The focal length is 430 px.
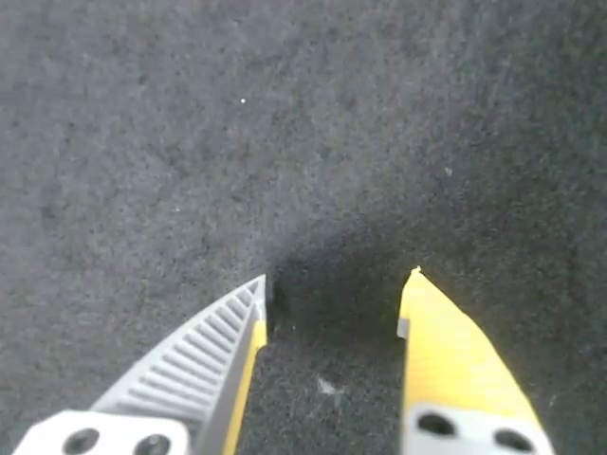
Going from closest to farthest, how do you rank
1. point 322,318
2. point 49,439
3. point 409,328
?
point 49,439, point 409,328, point 322,318

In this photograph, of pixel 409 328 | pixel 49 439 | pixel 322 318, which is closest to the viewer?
pixel 49 439

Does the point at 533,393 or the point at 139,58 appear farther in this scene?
the point at 533,393

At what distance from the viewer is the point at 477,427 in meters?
0.074

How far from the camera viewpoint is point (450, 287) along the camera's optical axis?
0.425 feet

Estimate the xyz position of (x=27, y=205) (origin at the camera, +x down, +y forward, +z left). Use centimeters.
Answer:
(-0.5, 12.4, 7.6)

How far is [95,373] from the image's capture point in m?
0.139

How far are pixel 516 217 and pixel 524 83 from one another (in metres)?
0.037

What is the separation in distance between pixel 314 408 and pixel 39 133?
0.382 ft

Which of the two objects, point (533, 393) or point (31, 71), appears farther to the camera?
point (533, 393)

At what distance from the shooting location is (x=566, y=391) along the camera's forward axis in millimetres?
139

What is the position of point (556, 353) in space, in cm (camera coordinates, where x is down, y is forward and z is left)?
(4.1, 13.5, -8.2)

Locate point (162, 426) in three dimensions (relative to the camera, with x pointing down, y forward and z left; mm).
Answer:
(34, 71, 21)

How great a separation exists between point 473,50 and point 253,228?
2.96 inches

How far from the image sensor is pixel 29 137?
0.389ft

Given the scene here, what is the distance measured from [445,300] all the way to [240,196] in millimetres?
62

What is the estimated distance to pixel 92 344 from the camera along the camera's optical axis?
0.136m

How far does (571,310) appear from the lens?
0.430ft

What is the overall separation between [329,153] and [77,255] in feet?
0.262

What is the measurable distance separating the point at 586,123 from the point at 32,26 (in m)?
0.148

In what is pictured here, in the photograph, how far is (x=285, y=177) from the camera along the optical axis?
12.1cm

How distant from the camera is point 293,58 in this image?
0.368 feet

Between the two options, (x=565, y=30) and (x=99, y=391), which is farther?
(x=99, y=391)
